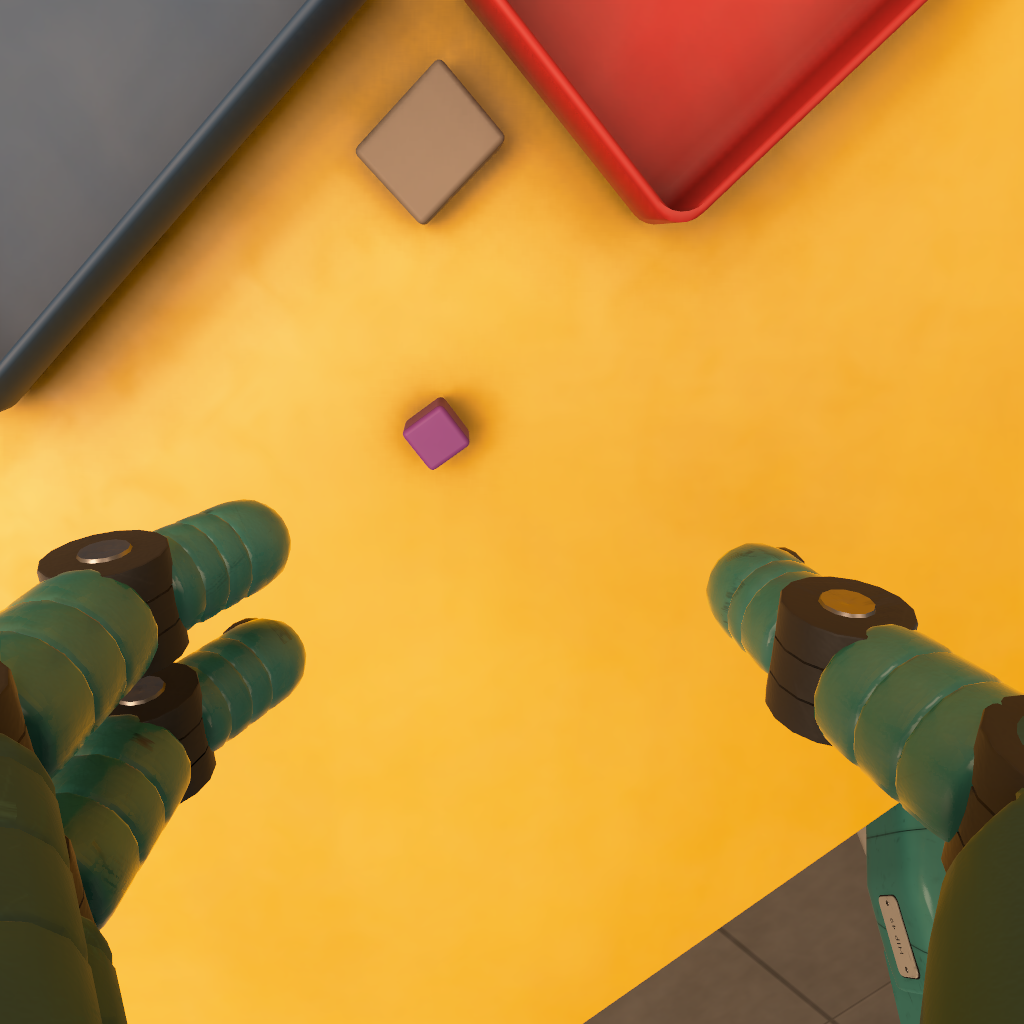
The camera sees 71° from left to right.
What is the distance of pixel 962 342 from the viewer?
27.4 cm

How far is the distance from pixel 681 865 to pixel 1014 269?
29.9 cm

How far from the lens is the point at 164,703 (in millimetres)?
104

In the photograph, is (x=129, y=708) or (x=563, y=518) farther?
(x=563, y=518)

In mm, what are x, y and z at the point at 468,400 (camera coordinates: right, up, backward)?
(-16, 42, -268)

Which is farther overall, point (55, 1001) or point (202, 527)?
point (202, 527)

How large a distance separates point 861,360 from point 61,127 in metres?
0.283

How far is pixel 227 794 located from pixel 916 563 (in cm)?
31.8

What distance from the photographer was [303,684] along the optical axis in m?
0.305

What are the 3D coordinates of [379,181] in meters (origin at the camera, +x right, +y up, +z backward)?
(-0.044, 0.110, -0.239)

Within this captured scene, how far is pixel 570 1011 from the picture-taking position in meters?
0.390

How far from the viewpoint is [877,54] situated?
23.7 centimetres

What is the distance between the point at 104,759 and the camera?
3.67 inches

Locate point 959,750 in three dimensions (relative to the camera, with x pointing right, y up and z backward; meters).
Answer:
(0.050, -0.027, -0.080)

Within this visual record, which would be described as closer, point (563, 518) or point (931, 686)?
point (931, 686)

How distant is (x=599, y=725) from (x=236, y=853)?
179mm

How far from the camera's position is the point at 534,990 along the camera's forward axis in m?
0.382

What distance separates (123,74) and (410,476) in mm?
154

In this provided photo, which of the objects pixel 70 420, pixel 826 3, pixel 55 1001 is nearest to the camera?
pixel 55 1001

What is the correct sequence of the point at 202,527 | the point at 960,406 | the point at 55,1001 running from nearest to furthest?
the point at 55,1001 → the point at 202,527 → the point at 960,406

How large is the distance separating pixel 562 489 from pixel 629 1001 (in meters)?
1.657

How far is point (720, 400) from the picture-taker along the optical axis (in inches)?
10.82

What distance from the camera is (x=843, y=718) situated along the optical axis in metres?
0.094
